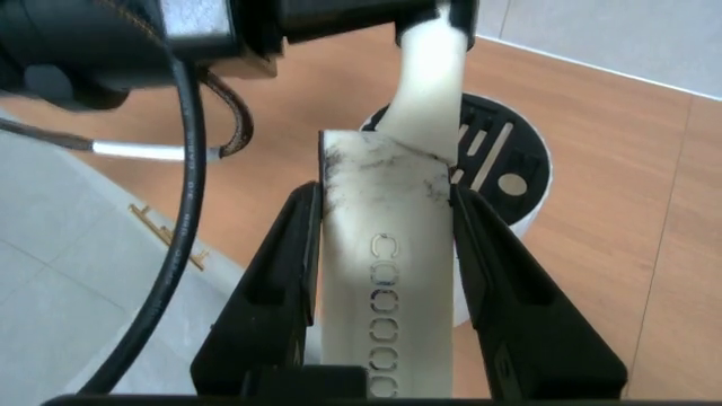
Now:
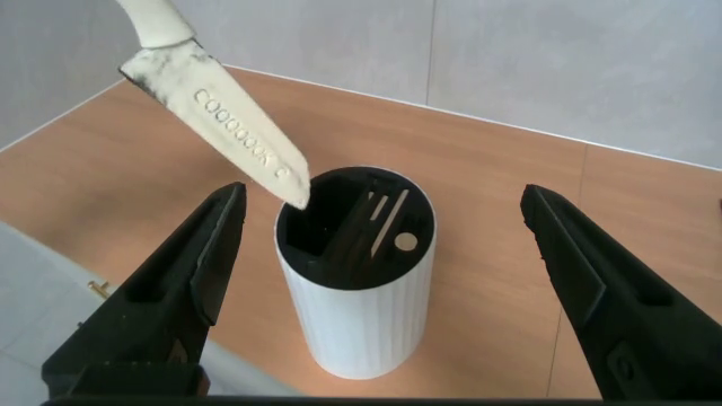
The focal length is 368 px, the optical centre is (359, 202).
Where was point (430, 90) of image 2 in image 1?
[507, 20]
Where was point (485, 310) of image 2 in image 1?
[562, 273]
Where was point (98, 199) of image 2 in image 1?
[137, 121]
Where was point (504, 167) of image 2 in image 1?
[588, 116]
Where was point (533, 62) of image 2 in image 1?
out of view
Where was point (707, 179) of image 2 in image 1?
out of view
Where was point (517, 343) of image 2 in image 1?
[598, 312]
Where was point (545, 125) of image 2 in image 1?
[645, 69]
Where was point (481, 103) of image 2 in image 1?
[569, 38]
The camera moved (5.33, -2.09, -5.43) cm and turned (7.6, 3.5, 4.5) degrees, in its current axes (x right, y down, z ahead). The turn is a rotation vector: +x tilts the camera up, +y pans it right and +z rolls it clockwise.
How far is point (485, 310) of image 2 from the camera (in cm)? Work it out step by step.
Match in image 1: (562, 273)
Lens distortion: small
With the camera's turn undone = (562, 273) rotated by (-7.6, -3.5, -4.5) degrees = (546, 306)
Shift in x = 546 - 485 = 61 px
Pixels from centre = 546 - 359 = 187 px
Depth = (focal length * move right - pixels from centre * move ahead) / shift = (368 * 5.33 - 187 * (-5.43)) / 61 = (1961.44 - (-1015.41)) / 61 = 2976.85 / 61 = 48.8 cm
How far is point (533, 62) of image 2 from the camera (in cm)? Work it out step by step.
Match in image 1: out of view, so can't triangulate
Depth ~ 60.3 cm
